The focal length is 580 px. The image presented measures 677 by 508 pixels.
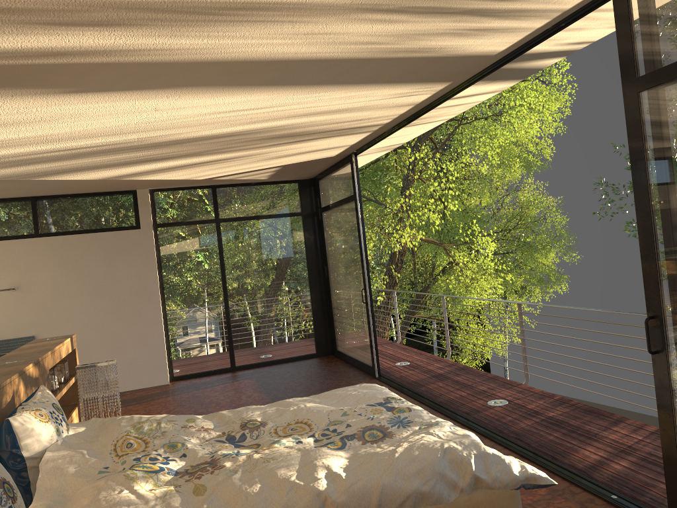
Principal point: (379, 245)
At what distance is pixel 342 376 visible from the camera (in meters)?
6.75

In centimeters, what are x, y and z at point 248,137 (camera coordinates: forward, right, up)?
(395, -88, 73)

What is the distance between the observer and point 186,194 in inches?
301

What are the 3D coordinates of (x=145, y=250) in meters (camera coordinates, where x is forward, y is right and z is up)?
(7.35, -2.94, -0.06)

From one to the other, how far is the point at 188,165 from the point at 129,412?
10.1 feet

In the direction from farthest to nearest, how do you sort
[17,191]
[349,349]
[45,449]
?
[349,349], [17,191], [45,449]

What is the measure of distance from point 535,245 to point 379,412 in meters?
15.2

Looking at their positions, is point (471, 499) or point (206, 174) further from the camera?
point (206, 174)

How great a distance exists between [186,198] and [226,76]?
551 centimetres

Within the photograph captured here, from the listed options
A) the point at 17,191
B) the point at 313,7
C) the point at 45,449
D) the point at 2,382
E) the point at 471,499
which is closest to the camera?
the point at 313,7

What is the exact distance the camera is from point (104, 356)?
7.15m

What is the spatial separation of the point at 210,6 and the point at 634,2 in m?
1.82

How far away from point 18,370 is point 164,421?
3.12ft

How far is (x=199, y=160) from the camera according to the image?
4359 millimetres

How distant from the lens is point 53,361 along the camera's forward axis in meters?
3.99

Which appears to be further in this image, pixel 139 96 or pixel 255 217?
pixel 255 217

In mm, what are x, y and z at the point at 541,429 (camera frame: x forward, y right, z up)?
(4185, 1162, -1320)

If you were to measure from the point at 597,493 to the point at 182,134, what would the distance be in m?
3.01

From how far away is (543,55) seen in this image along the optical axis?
3824 mm

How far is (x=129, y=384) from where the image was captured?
23.7 ft

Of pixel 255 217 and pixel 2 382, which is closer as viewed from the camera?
pixel 2 382

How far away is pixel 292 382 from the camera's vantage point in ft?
21.9

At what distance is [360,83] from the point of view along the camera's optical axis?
3.21 meters
